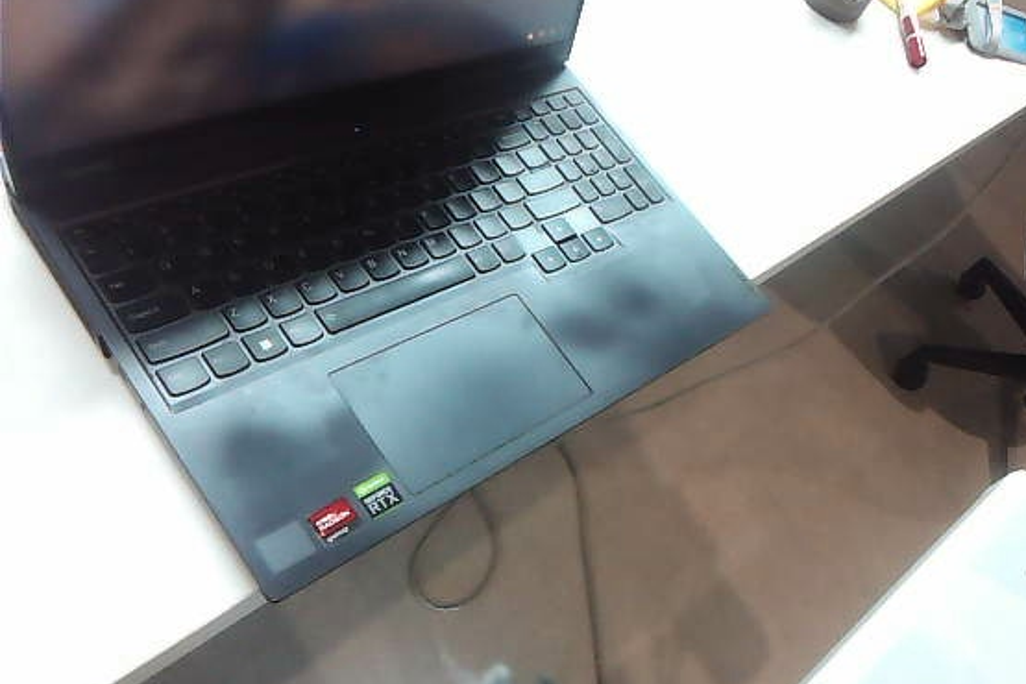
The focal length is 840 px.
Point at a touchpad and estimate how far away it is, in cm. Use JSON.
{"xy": [466, 387], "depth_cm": 44.1}
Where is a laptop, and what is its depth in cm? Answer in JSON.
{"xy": [322, 189], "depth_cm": 47.2}
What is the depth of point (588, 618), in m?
1.23
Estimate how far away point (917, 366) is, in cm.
170.5
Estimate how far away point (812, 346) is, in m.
1.69
